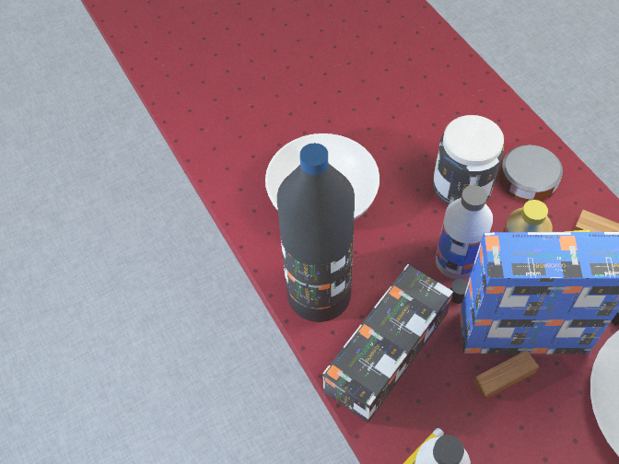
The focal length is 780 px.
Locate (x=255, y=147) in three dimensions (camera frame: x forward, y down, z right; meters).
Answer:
(1.216, -0.131, -0.084)

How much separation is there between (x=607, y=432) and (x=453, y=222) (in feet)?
1.013

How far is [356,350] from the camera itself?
96.1 cm

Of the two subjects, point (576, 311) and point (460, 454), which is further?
point (576, 311)

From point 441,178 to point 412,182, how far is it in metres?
0.070

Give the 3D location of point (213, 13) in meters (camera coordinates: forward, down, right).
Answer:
(1.379, -0.387, -0.170)

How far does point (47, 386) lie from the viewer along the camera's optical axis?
6.454 ft

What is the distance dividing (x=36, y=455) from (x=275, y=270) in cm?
110.1

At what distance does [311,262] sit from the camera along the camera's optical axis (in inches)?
36.21

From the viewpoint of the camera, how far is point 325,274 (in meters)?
0.945

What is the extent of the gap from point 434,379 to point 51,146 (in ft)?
5.679

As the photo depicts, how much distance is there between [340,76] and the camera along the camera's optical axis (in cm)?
129.0

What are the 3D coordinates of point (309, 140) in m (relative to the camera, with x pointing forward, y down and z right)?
(1.171, -0.137, -0.001)

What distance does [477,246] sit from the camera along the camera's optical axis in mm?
1013

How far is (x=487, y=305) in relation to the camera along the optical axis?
90.6cm

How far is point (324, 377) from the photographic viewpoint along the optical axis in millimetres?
954

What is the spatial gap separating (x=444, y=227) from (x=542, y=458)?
0.304 m

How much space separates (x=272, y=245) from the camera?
1.121 m

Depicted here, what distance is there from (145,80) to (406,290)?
0.594m
